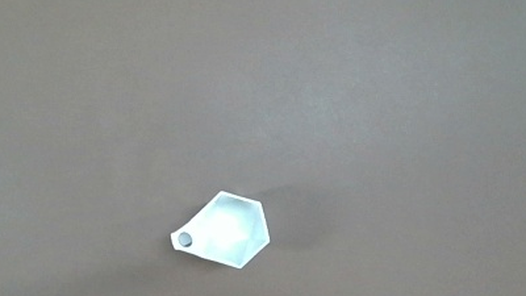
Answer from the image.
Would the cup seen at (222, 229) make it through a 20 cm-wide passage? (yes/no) Yes
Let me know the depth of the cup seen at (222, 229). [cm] 63.5 cm
